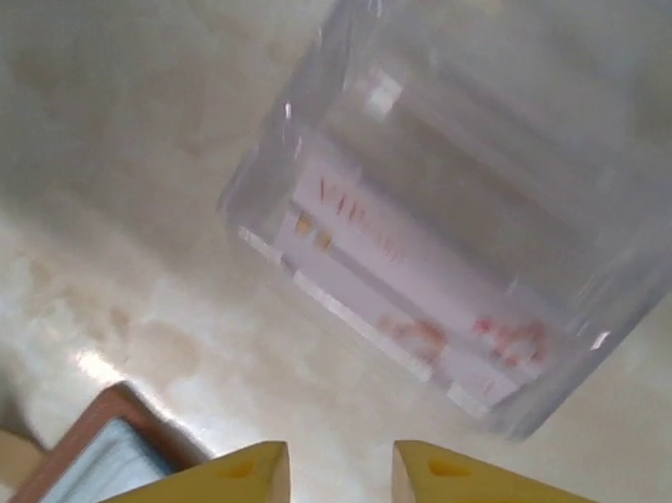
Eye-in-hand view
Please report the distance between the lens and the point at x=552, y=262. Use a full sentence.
The scene depth at the point at x=552, y=262 is 18.3 cm.

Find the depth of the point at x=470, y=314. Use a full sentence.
The estimated depth of the point at x=470, y=314 from the camera is 18.8 cm.

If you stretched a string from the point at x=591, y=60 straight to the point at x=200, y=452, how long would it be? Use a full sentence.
The point at x=591, y=60 and the point at x=200, y=452 are 19.1 cm apart.

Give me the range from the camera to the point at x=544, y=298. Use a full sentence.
The scene depth at the point at x=544, y=298 is 18.4 cm.

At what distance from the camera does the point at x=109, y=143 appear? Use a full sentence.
From where the picture was taken, the point at x=109, y=143 is about 20.6 cm away.

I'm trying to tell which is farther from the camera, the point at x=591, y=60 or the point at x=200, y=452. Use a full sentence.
Between the point at x=591, y=60 and the point at x=200, y=452, the more distant from the lens is the point at x=200, y=452.

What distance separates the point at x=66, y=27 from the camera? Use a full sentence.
The picture puts the point at x=66, y=27 at a depth of 20.7 cm.

